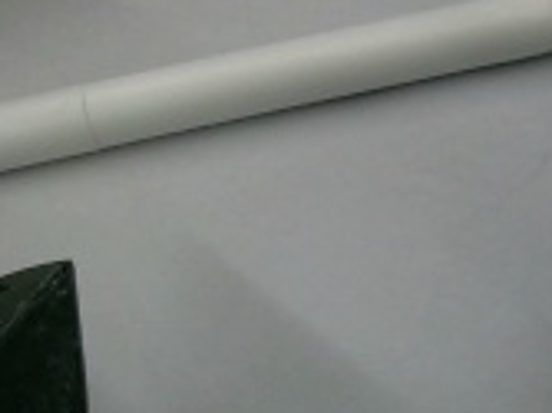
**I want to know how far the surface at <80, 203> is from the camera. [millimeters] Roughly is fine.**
139 mm

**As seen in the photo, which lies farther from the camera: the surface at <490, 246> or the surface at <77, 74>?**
The surface at <77, 74>

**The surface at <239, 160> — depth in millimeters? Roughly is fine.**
140 mm

